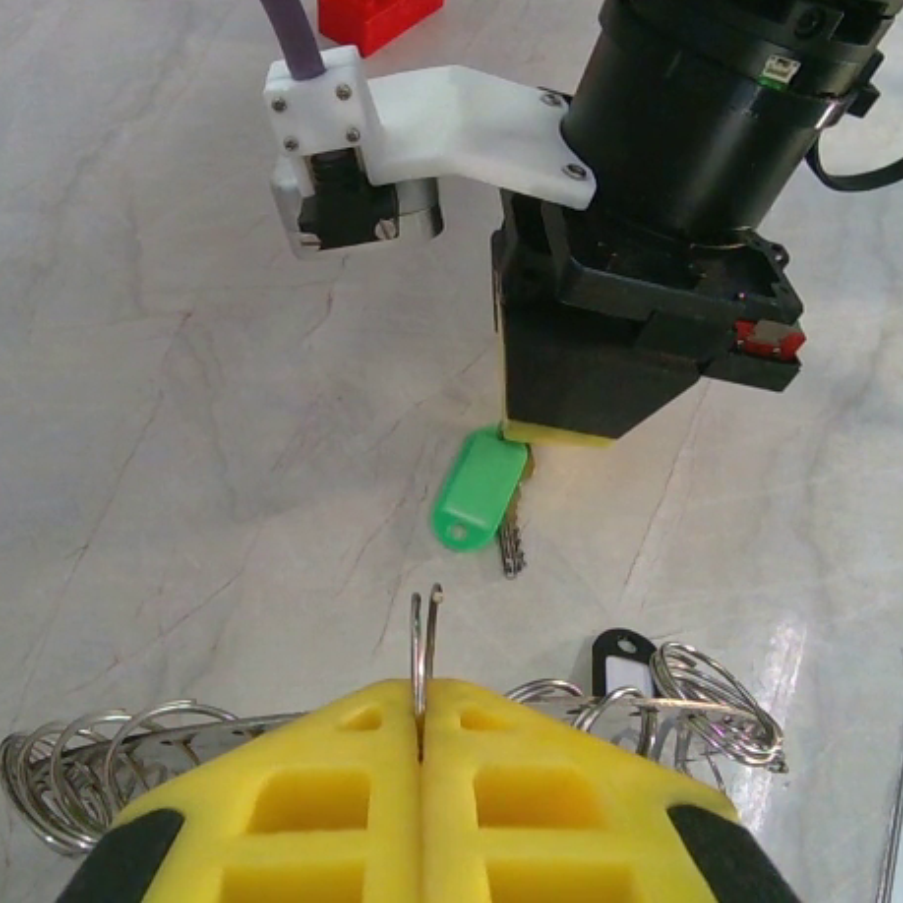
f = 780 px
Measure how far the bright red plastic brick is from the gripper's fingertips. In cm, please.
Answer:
36.3cm
